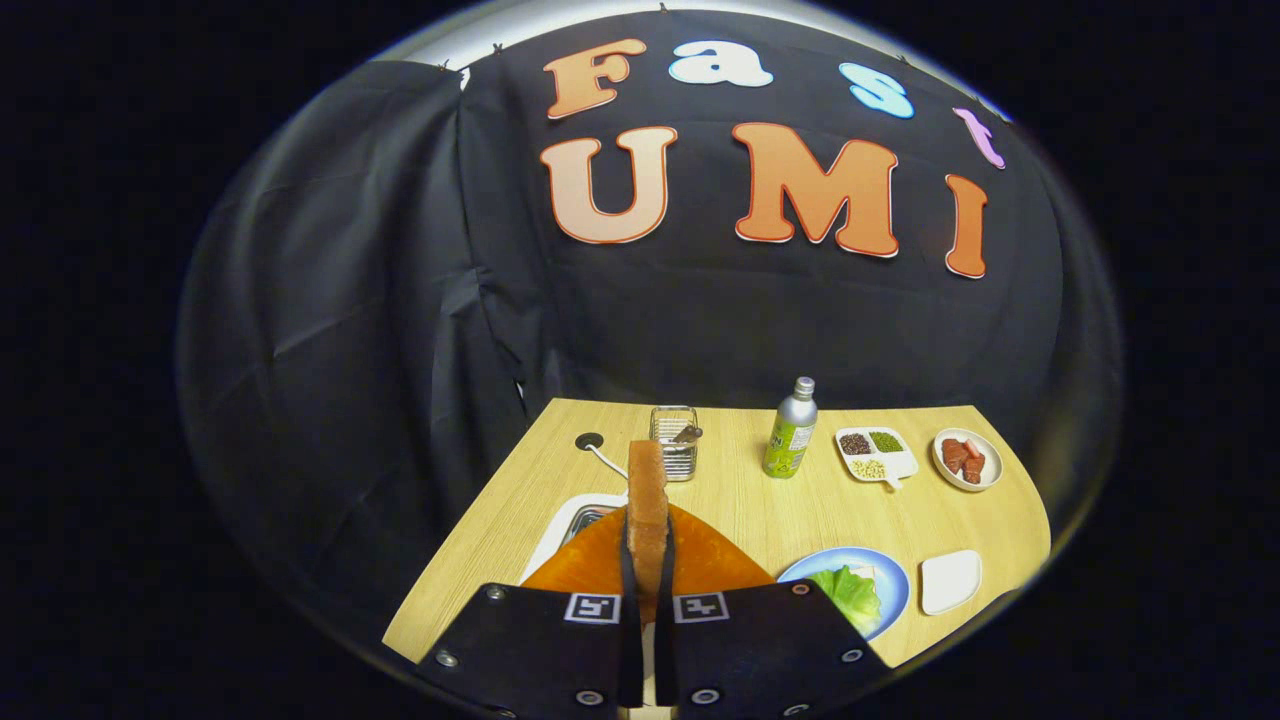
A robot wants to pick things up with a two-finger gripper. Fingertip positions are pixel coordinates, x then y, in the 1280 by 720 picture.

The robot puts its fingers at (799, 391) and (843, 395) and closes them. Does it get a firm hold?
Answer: No

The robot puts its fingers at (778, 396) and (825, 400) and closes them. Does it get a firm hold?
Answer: Yes

